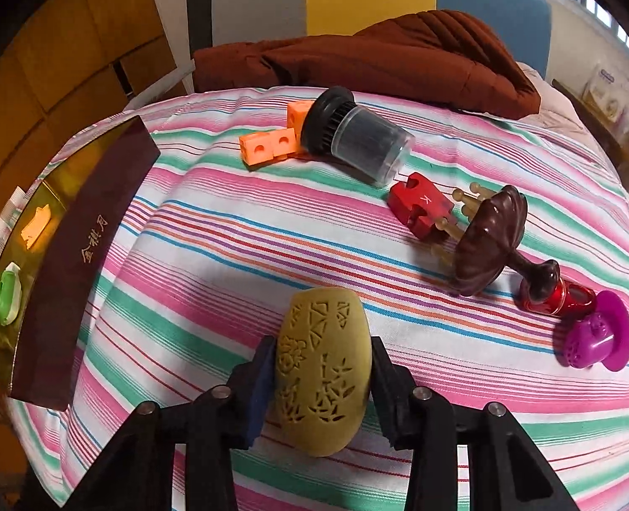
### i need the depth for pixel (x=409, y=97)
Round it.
24 cm.

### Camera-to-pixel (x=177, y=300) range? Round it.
The camera is 13 cm from pixel (x=177, y=300).

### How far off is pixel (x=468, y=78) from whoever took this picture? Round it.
Estimated at 19 cm.

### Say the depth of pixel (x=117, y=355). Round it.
About 12 cm from the camera.

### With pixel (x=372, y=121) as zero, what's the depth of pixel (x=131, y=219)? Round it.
The gap is 4 cm.

